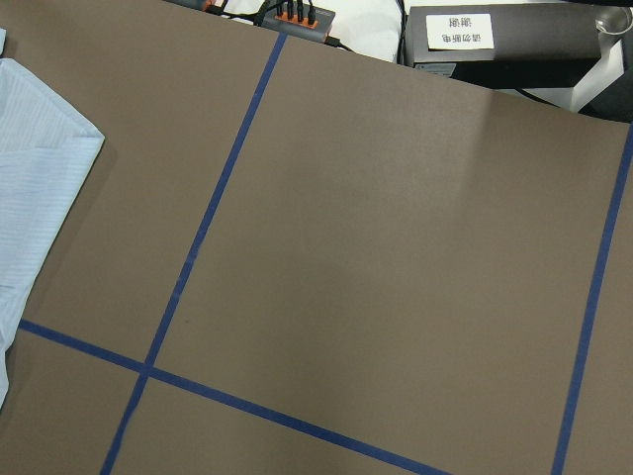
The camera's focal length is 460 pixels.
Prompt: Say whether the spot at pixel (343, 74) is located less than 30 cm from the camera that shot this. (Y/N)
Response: N

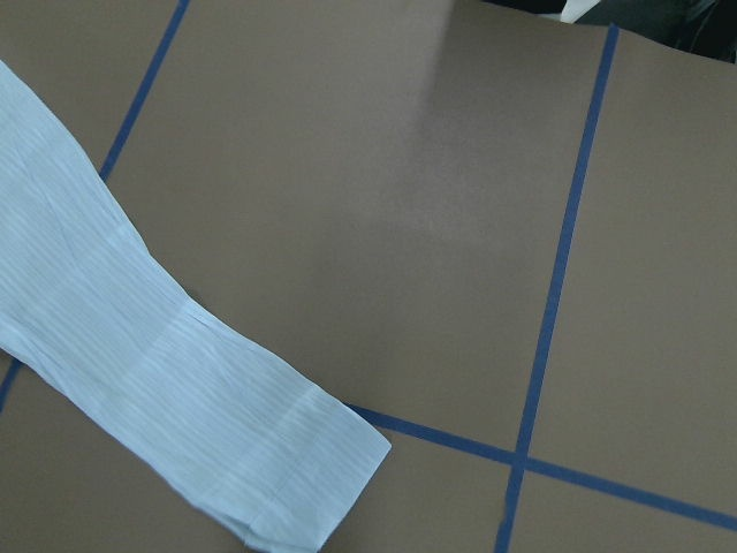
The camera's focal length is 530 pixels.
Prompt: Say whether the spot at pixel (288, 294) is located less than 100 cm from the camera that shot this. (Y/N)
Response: Y

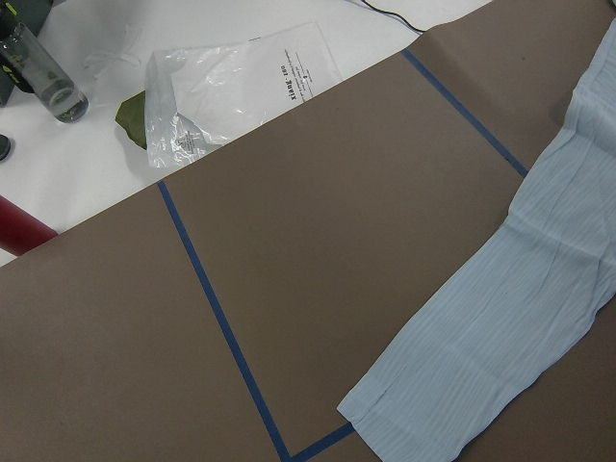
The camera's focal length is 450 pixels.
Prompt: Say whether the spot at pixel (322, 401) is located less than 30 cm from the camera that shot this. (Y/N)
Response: N

